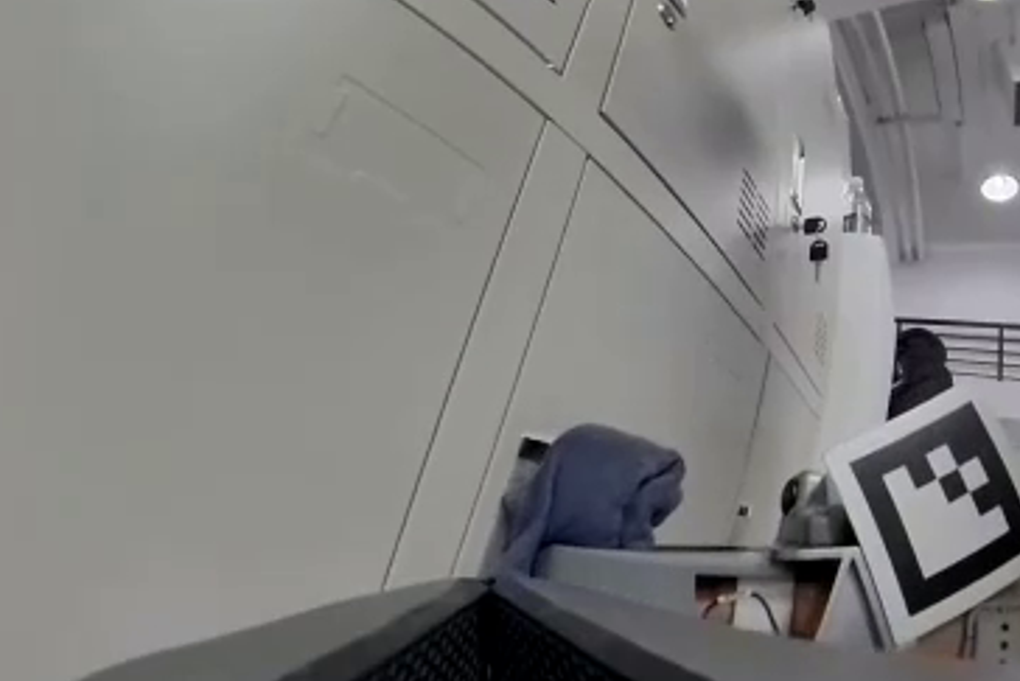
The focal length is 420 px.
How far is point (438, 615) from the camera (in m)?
0.09
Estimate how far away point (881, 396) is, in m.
0.52
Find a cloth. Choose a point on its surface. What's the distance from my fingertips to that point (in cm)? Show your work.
Where the fingertips would meet: at (516, 556), depth ≈ 11.0 cm
Cloth: at (601, 489), depth ≈ 17.7 cm
Ahead = object depth − fingertip depth = 17.7 − 11.0 = 6.7 cm
Right of the fingertips ≈ 4.2 cm
Down from the fingertips ≈ 0.2 cm
Total distance = √(ahead² + right² + down²) = √(6.7² + 4.2² + 0.2²) = 7.9 cm
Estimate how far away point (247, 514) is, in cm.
12.6
